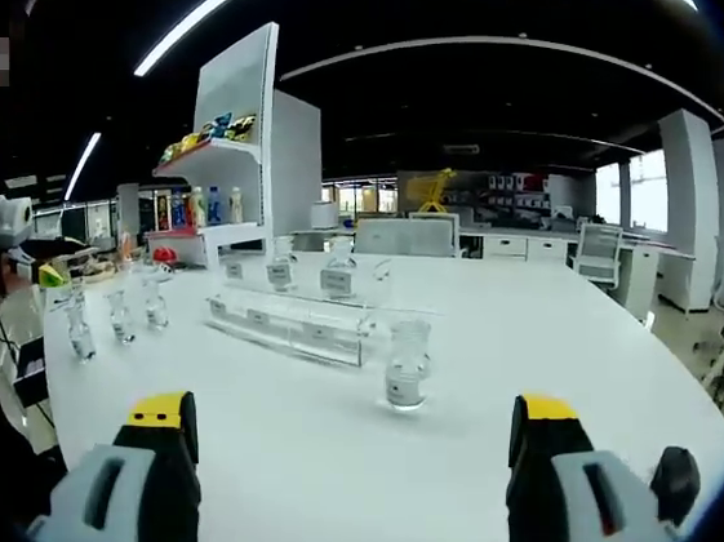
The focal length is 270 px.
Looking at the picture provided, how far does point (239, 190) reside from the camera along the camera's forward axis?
1187 millimetres

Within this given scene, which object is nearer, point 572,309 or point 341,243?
point 341,243

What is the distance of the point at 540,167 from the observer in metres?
4.07

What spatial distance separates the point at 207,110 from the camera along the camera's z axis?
4.266 feet

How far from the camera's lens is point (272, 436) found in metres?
0.21

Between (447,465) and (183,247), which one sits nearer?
(447,465)

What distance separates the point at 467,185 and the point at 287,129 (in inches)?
132.11

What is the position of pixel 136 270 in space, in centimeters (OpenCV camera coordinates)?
(-106.3, 0.0, 95.9)

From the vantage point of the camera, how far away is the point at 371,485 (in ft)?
0.54

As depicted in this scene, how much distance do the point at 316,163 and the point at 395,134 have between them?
215.6 centimetres

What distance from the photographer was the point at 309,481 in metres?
0.17

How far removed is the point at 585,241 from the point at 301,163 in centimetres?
339.9

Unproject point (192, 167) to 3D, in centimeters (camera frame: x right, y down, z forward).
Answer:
(-90.0, -55.6, 117.5)

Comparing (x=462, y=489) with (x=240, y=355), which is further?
(x=240, y=355)

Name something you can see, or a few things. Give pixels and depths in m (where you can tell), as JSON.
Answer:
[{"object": "rack", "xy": [291, 324], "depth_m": 0.379}, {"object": "single clear bottle", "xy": [407, 364]}]

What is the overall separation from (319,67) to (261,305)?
3.42 meters

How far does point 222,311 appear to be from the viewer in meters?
0.44

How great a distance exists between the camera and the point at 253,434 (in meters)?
0.21
